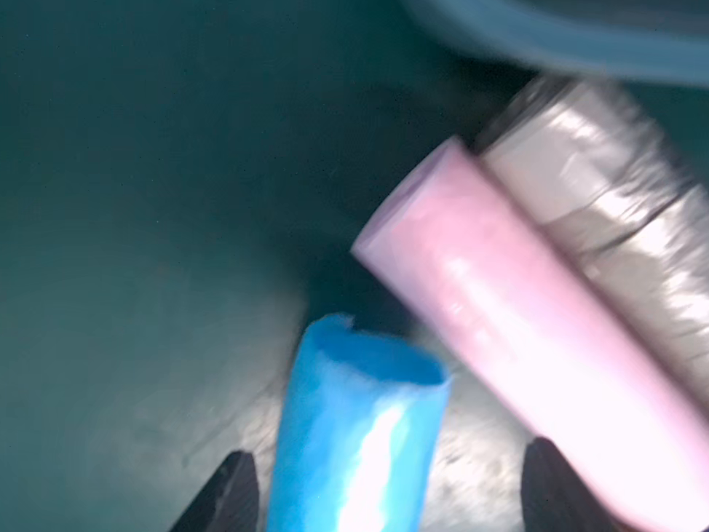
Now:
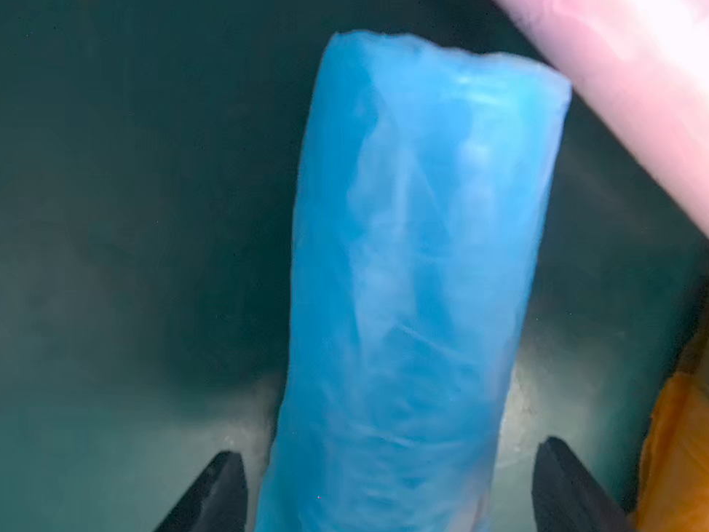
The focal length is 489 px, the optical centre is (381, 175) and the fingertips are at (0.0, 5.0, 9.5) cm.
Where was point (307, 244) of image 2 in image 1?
[283, 469]
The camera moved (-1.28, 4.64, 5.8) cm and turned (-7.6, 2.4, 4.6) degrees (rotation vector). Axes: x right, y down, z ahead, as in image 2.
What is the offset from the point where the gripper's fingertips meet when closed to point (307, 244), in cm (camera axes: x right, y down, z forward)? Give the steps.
In image 1: (283, 469)
Lens distortion: small, but non-square pixels can throw off triangulation
Depth ≈ 8.5 cm
Right of the camera = (x - centre x) * depth / focal length = (307 - 381) * 8.5 / 489 = -1.3 cm
Down from the camera = (y - centre y) * depth / focal length = (244 - 175) * 8.5 / 489 = 1.2 cm
From the fingertips = (right, down, depth) - fingertips = (-1.3, 1.2, 8.5) - (0.0, 5.0, 9.5) = (-1.3, -3.8, -1.0) cm
Between the fingers? no
